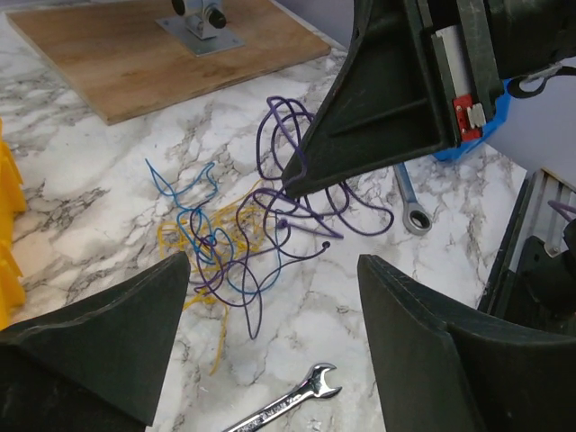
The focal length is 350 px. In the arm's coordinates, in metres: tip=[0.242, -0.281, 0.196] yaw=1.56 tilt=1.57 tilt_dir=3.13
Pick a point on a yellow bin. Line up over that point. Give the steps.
Yellow bin: pixel (13, 202)
Spot straight below the gripper: (221, 381)
Gap right in the image ≈ -0.192 m
Gap up in the image ≈ 0.118 m
Image right, in the arm's axes = (cos(yaw), sin(yaw)) = (cos(1.56), sin(1.56)) = (0.011, 1.000)
Image up, in the arm's axes = (-sin(yaw), cos(yaw)) = (-1.000, 0.011)
Move = gap right * image right + gap up * image up = -0.192 * (0.011, 1.000) + 0.118 * (-1.000, 0.011) = (-0.120, -0.191) m
Goal = tip + move = (0.242, -0.281) + (-0.120, -0.191) = (0.122, -0.472) m
Length of the move = sqrt((-0.120)^2 + (-0.191)^2) = 0.226 m
Lined up already (within 0.02 m)? 0.226 >= 0.02, so no
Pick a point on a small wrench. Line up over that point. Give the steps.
Small wrench: pixel (417, 220)
Spot straight below the gripper: (221, 381)
Gap right in the image ≈ 0.228 m
Gap up in the image ≈ 0.214 m
Image right, in the arm's axes = (cos(yaw), sin(yaw)) = (cos(1.56), sin(1.56)) = (0.011, 1.000)
Image up, in the arm's axes = (-sin(yaw), cos(yaw)) = (-1.000, 0.011)
Move = gap right * image right + gap up * image up = 0.228 * (0.011, 1.000) + 0.214 * (-1.000, 0.011) = (-0.211, 0.230) m
Goal = tip + move = (0.242, -0.281) + (-0.211, 0.230) = (0.031, -0.051) m
Length of the move = sqrt((-0.211)^2 + 0.230^2) = 0.312 m
Lined up already (within 0.02 m)? 0.312 >= 0.02, so no
